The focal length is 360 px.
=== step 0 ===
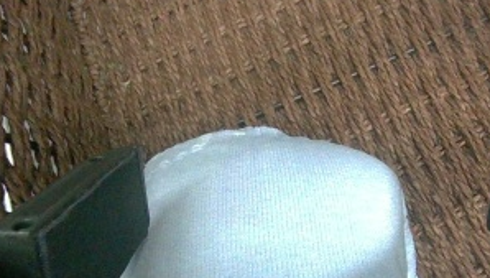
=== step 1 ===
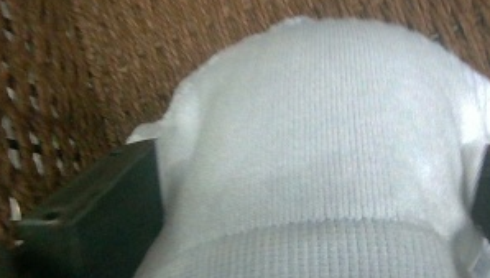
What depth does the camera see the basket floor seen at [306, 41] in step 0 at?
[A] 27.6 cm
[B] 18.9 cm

B

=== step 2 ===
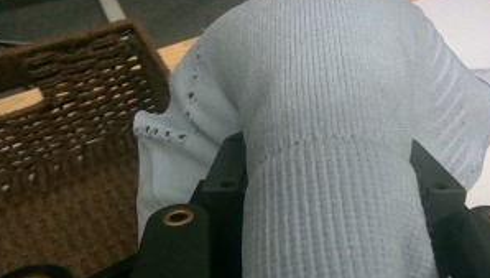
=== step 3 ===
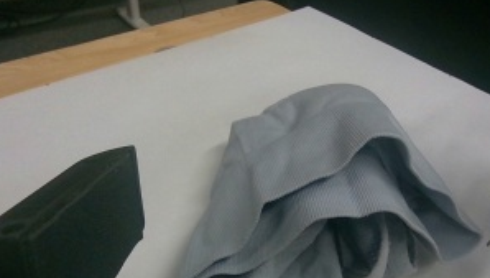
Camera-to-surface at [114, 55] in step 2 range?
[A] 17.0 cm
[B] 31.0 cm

B

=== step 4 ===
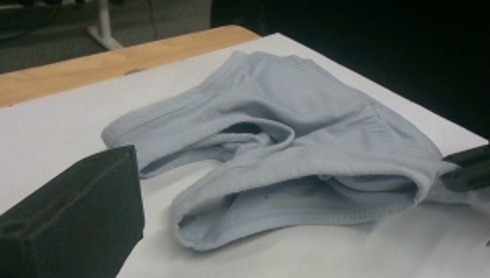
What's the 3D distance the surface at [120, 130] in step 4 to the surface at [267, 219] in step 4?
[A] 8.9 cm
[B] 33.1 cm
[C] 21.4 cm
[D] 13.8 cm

D

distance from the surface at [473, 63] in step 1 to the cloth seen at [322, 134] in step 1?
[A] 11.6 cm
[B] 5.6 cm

A

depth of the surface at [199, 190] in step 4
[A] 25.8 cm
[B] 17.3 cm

A

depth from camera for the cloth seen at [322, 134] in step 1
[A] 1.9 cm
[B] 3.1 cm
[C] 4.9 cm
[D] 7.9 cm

D

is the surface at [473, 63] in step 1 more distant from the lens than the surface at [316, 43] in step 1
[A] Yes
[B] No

A

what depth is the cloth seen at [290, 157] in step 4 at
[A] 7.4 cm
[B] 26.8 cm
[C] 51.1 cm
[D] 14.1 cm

B

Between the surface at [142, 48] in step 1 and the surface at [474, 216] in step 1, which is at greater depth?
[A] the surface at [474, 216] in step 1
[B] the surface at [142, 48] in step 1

B

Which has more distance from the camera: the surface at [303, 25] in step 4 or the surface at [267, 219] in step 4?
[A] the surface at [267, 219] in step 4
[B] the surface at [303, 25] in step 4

B

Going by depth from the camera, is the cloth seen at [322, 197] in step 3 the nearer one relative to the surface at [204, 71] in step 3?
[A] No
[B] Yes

B

